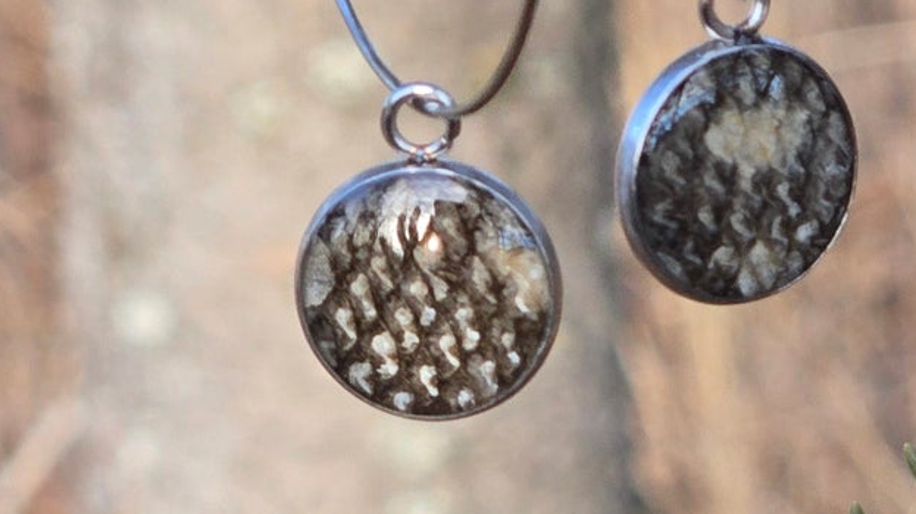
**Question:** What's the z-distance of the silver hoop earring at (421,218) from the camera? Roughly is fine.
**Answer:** Around 18 cm.

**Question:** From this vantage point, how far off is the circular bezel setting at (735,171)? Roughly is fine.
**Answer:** Around 19 cm.

